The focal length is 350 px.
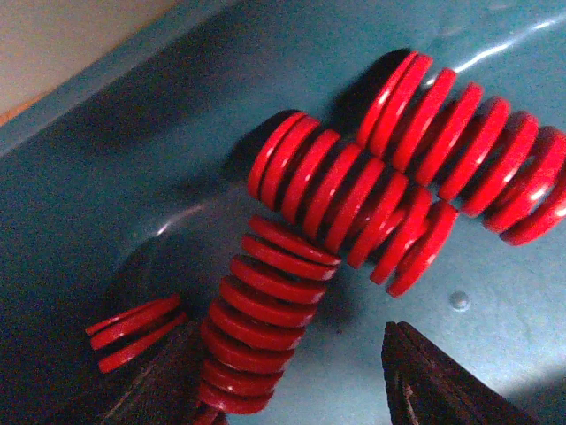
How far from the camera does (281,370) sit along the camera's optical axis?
0.10m

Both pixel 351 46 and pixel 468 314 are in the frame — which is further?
pixel 468 314

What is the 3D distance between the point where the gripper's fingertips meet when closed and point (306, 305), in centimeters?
1.0

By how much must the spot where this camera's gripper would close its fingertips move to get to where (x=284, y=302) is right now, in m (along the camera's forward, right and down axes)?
(0.001, -0.002, -0.010)

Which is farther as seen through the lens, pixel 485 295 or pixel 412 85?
pixel 485 295

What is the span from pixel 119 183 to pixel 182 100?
0.113 ft

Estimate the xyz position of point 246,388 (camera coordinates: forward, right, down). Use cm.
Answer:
(9.4, -1.2, 4.7)

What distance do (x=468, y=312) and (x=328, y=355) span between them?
4.7 centimetres

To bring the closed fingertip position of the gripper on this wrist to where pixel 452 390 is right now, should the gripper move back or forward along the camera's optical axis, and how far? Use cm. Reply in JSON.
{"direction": "back", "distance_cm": 3.8}

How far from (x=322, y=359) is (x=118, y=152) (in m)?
0.09

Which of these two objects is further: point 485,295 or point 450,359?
point 485,295

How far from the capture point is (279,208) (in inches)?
3.96

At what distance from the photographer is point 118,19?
114 mm

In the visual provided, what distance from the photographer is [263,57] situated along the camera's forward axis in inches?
2.91

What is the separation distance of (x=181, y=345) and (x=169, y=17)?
0.225 feet

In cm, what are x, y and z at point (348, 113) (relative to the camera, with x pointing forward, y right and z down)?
(10.5, 1.8, -3.1)

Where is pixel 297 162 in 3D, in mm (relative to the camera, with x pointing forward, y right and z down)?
(92, 2, -14)

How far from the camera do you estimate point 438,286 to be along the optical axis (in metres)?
0.11

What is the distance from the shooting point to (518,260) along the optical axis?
0.10 meters

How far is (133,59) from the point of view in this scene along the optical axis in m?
0.06

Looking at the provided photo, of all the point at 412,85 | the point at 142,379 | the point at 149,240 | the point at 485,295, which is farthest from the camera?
the point at 149,240

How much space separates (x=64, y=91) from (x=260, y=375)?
3.30 inches

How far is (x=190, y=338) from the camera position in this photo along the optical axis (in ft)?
0.29

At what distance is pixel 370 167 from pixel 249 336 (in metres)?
0.05

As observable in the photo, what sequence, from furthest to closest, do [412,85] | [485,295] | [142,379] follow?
[485,295] > [412,85] > [142,379]

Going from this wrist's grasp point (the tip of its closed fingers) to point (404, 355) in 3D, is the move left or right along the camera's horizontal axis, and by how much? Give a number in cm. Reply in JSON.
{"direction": "right", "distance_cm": 2.5}

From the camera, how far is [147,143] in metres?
0.09
